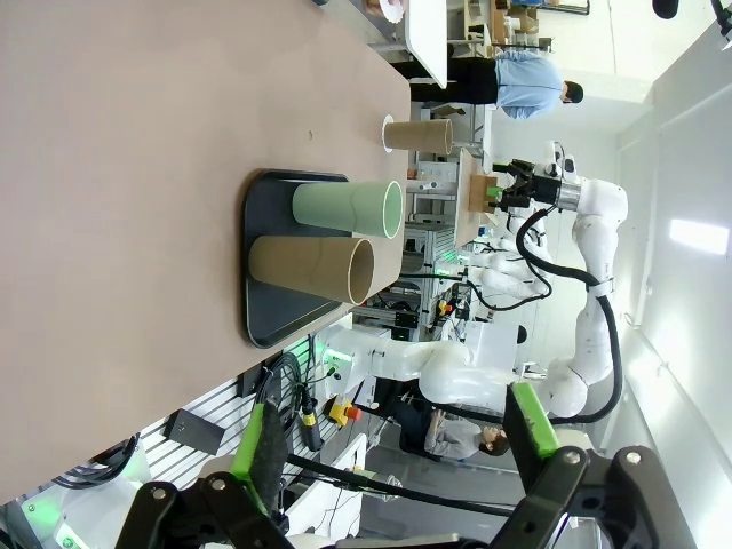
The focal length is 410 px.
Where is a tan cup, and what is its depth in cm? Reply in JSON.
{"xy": [332, 268], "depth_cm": 49.8}
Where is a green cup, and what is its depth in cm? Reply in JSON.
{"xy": [367, 208], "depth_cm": 58.1}
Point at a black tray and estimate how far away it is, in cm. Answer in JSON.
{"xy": [276, 311], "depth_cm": 64.0}
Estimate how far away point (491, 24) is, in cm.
333.1
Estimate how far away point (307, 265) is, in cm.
51.3
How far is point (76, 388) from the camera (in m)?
0.317
